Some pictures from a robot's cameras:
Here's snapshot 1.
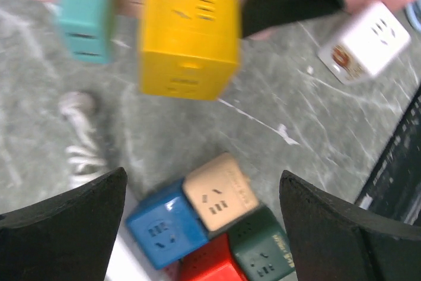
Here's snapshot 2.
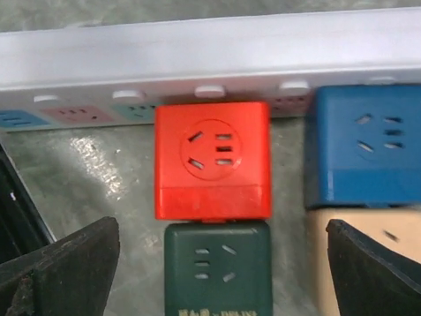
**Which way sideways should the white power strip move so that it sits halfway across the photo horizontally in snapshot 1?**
Left.

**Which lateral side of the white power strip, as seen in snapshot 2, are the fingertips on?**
Right.

